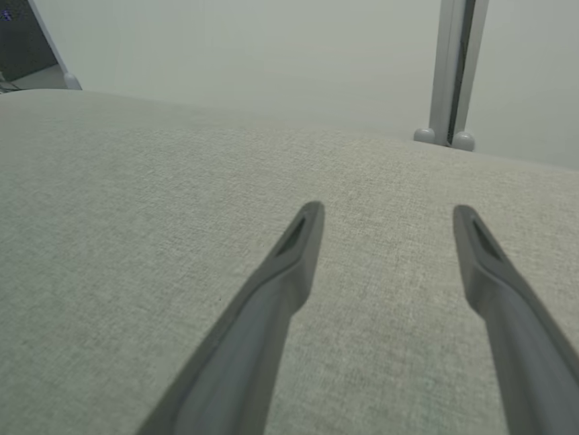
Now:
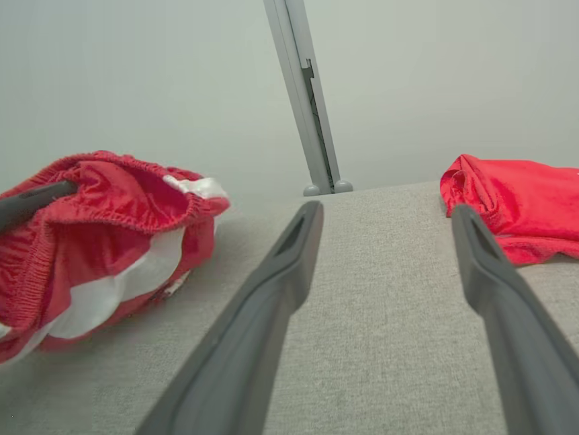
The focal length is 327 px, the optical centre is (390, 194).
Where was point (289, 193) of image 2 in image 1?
[398, 131]
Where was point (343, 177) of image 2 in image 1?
[468, 129]
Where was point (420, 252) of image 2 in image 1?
out of view
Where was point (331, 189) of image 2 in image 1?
[448, 140]
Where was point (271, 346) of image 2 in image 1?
on the gripper
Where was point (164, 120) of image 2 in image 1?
[285, 0]
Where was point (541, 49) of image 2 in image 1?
out of view
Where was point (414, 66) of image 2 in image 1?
out of view
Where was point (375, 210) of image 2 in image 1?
[564, 208]
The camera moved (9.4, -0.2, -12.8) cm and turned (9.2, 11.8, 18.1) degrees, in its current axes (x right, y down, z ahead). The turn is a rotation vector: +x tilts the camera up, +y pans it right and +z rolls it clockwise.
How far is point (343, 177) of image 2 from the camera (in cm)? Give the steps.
In image 1: (468, 129)
Lens distortion: small
Corrected for the turn = (468, 129) rotated by (-9.2, -11.8, -18.1) degrees = (384, 173)
Parallax in x = 384 - 343 = 41 px
Pixels from centre = 384 - 390 = -6 px
Depth = (focal length · move right - pixels from centre · move ahead) / parallax = (327 · 9.4 - (-6) · (-12.8)) / 41 = (3073.8 - 76.8) / 41 = 2997 / 41 = 73.1 cm
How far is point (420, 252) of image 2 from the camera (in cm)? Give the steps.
In image 1: out of view, so can't triangulate
Depth by eye ≈ 29.4 cm
